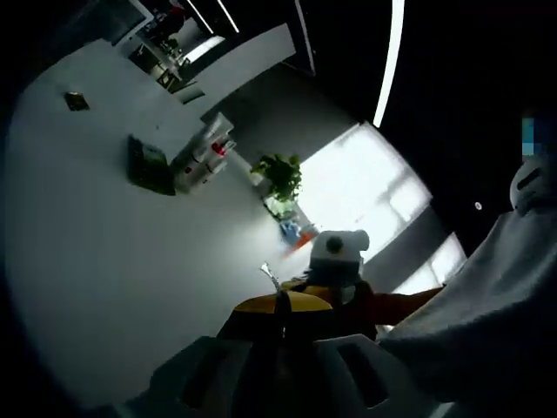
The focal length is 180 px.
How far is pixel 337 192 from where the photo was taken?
261.6 centimetres

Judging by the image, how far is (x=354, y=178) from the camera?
8.483 ft

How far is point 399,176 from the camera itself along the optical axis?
2.400 m

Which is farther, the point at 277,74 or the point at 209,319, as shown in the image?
the point at 277,74

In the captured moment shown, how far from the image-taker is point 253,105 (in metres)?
2.947

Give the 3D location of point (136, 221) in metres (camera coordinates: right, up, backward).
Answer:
(-0.213, -0.018, -0.207)

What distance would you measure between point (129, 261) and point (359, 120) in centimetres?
327.7

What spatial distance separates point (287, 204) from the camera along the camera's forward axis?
1408 mm

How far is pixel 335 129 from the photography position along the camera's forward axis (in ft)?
8.885

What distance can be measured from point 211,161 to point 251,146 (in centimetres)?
269.7

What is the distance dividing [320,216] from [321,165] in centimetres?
79.6

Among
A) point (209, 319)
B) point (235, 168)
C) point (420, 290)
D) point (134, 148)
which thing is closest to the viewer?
point (209, 319)

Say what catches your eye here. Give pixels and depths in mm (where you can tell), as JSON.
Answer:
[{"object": "white table", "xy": [104, 261]}, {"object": "dark green packet", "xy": [148, 165], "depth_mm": 296}, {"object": "potted plant", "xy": [280, 177], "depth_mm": 1260}]

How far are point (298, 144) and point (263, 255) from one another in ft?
8.232

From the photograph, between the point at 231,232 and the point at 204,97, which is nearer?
the point at 231,232

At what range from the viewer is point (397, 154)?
244.7cm

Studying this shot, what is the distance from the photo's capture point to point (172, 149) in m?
0.456

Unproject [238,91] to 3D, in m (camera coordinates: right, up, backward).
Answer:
(-0.869, 2.324, -3.036)
